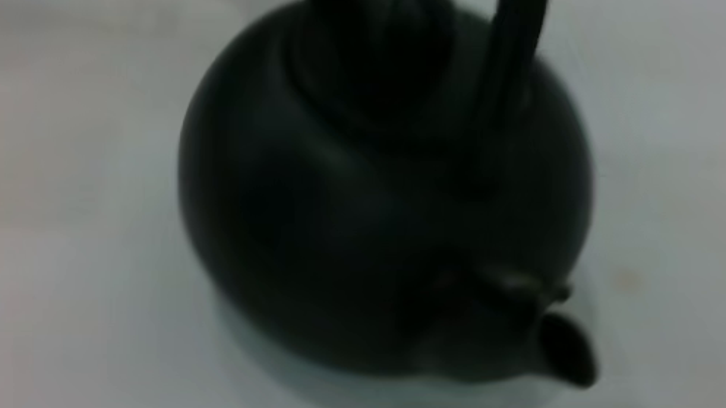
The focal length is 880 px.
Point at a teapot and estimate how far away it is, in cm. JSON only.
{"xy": [387, 174], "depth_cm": 23.1}
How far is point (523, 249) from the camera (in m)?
0.24
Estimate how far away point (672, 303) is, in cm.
33.8
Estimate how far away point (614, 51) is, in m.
0.45
